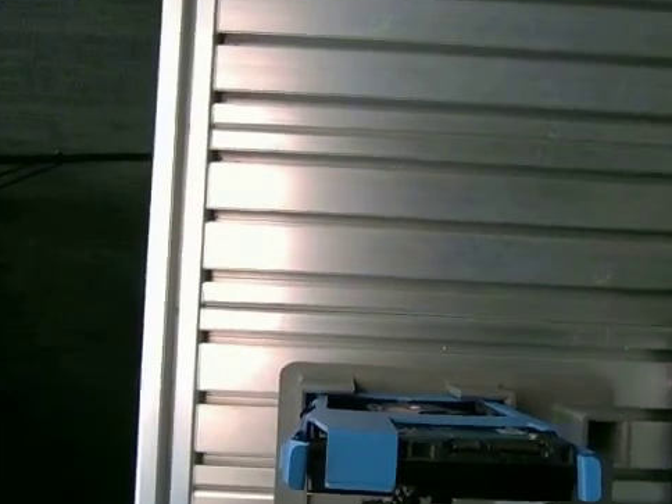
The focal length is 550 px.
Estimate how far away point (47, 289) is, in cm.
113.4
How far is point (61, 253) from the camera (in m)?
1.136
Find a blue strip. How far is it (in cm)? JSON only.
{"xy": [588, 461], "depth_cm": 19.6}
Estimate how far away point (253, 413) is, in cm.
35.5
